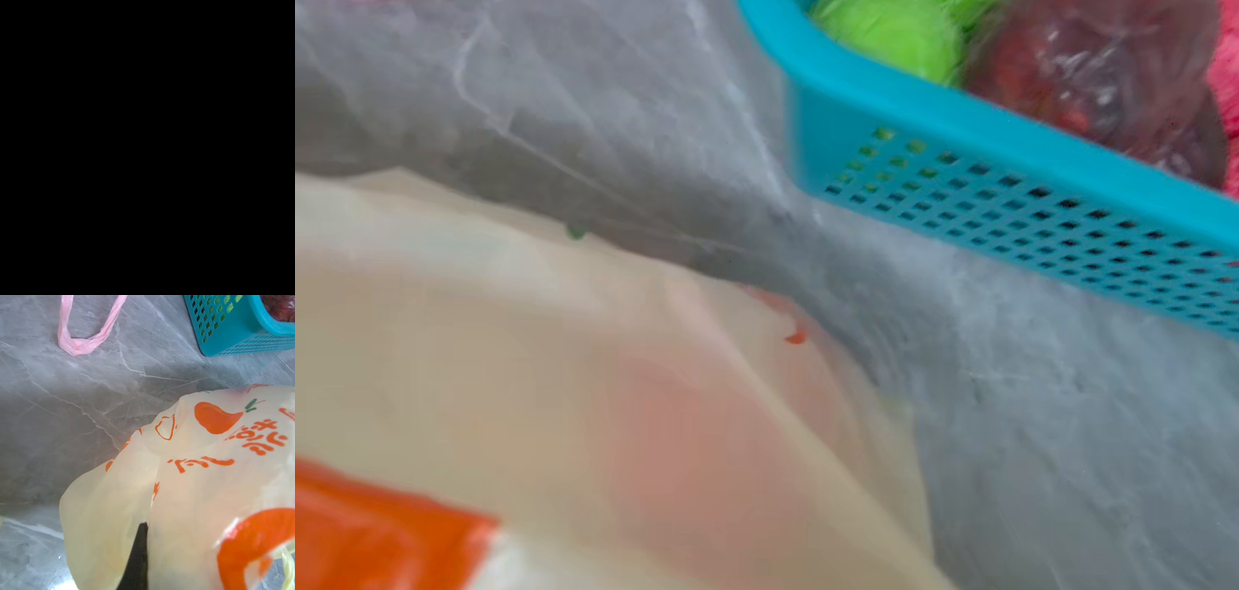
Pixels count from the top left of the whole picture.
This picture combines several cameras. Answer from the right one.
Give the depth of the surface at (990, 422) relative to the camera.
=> Around 0.232 metres
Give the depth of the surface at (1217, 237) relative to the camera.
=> Around 0.149 metres
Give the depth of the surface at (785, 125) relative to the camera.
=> Around 0.255 metres
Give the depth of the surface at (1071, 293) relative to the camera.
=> Around 0.262 metres
